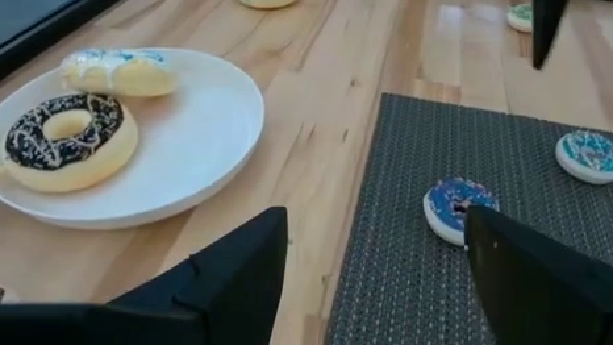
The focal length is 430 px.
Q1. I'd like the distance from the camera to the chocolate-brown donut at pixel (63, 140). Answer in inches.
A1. 11.3 in

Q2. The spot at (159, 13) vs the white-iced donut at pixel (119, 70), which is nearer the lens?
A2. the white-iced donut at pixel (119, 70)

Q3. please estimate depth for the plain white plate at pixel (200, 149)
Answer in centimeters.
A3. 32.4 cm

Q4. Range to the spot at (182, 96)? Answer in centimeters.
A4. 36.8 cm

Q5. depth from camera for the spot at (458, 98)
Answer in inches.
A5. 15.1 in

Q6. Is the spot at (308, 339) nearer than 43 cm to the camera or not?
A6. yes

